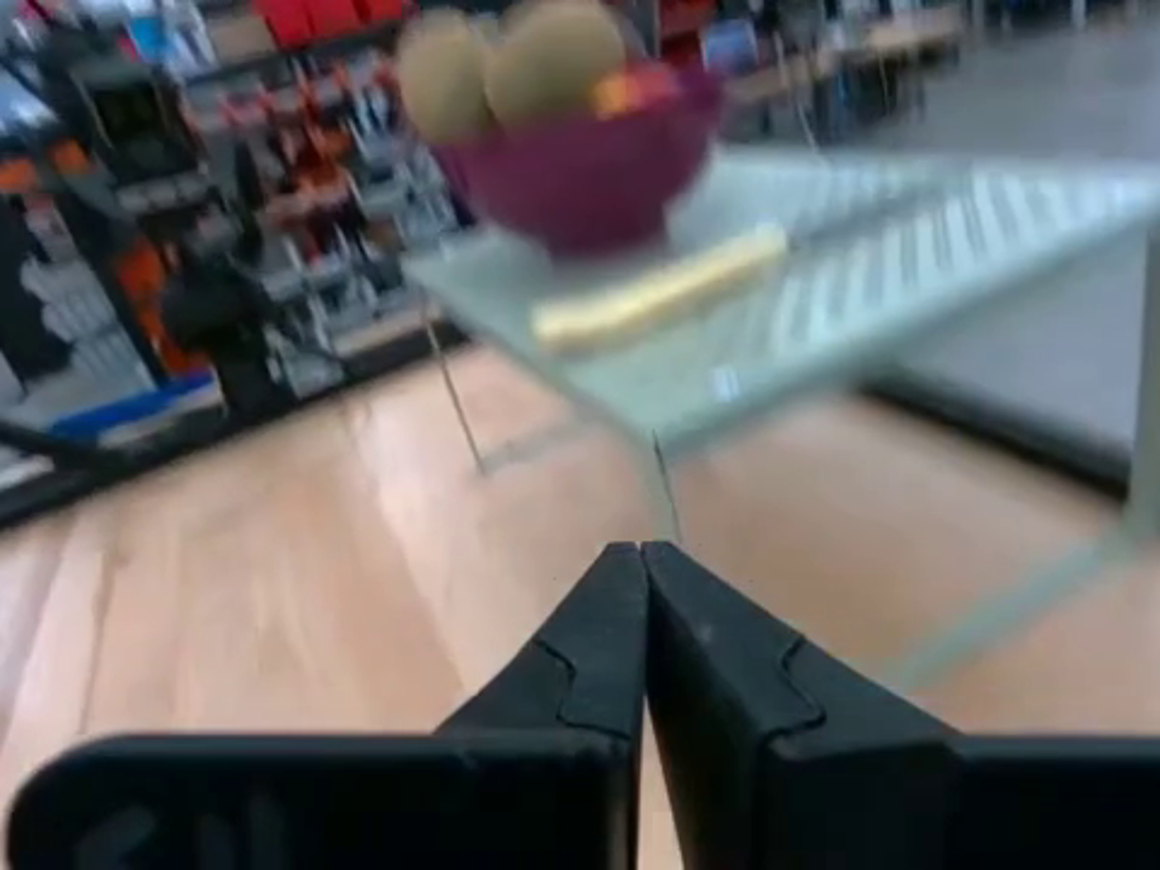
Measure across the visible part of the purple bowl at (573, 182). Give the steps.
Actual size ≈ 11.1 cm
Edges: (479, 215), (712, 142)
Size in the image = √((712 - 479)² + (215 - 142)²) = 244 px
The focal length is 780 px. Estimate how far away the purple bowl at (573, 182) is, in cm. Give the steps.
Depth = focal length · actual size / size in the image = 780 · 11.1 / 244 = 35.5 cm
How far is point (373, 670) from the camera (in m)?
0.40
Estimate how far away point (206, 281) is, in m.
0.67
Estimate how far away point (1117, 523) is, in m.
0.35
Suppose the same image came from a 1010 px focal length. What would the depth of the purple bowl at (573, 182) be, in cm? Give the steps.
Depth = focal length · actual size / size in the image = 1010 · 11.1 / 244 = 45.9 cm
